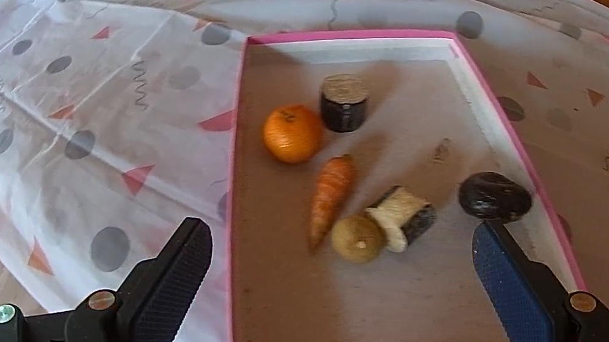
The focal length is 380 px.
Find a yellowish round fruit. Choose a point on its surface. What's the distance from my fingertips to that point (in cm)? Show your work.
Where the fingertips would meet: pixel (340, 216), depth ≈ 13.1 cm
Yellowish round fruit: pixel (358, 239), depth ≈ 19.8 cm
Forward = object depth − fingertip depth = 19.8 − 13.1 = 6.7 cm
Right of the fingertips ≈ 0.9 cm
Down from the fingertips ≈ 3.1 cm
Distance = √(forward² + right² + down²) = √(6.7² + 0.9² + 3.1²) = 7.4 cm
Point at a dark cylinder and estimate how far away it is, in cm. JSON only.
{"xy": [344, 103], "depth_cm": 26.2}
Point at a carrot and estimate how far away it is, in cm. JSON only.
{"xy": [329, 199], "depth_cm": 22.3}
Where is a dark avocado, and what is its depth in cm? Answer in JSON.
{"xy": [494, 196], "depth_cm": 20.8}
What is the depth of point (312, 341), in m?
0.18
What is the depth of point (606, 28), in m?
0.43
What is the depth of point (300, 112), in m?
0.24
